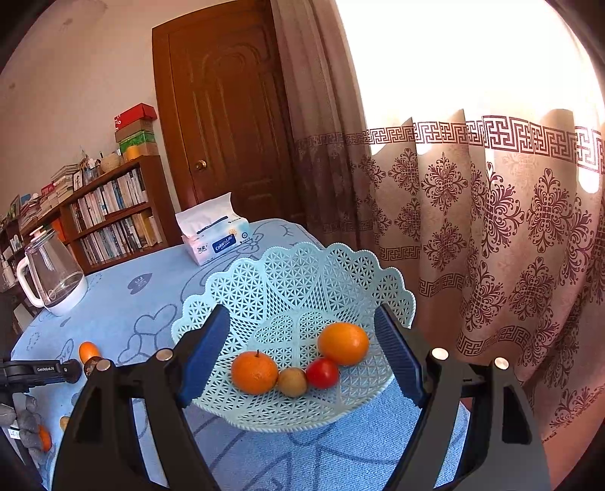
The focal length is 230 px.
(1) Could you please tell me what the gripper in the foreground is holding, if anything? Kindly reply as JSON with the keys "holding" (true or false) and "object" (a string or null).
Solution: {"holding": false, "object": null}
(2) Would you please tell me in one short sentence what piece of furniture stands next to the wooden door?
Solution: A wooden bookcase filled with books stands next to the door.
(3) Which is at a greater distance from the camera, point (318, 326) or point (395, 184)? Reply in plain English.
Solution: Point (395, 184), it's more distant.
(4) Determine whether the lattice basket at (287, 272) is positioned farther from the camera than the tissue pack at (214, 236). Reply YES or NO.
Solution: NO
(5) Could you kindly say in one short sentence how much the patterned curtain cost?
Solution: I can't tell the curtain's price from a photo.
